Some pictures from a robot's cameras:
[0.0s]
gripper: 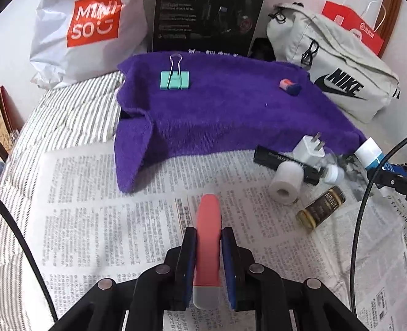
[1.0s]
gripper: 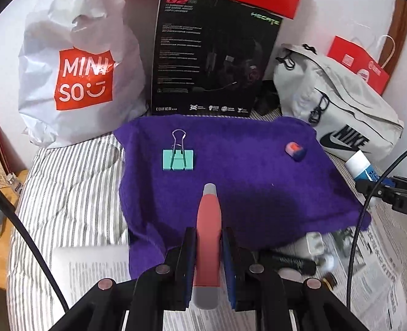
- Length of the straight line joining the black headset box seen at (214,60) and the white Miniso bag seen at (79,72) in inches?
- ~8.4 inches
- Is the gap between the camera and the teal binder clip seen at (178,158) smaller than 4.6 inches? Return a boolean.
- False
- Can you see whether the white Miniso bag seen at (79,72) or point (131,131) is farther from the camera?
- Point (131,131)
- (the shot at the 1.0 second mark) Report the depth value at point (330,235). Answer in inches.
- ~8.7 inches
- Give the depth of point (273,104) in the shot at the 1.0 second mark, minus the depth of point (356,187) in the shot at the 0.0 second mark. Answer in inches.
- 9.2 inches
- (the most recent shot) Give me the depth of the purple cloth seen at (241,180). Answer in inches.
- ~10.3 inches
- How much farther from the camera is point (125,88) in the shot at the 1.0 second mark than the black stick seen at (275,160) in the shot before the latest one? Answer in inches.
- 2.3 inches
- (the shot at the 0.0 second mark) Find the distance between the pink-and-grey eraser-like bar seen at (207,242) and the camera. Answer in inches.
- ~4.2 inches
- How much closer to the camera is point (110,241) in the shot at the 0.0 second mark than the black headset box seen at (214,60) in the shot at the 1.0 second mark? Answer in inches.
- 6.5 inches
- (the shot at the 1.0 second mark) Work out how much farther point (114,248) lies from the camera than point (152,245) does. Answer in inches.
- ~1.1 inches
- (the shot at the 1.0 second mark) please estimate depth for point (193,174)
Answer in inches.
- ~10.0 inches
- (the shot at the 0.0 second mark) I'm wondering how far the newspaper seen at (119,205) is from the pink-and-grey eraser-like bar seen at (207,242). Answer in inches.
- ~3.3 inches
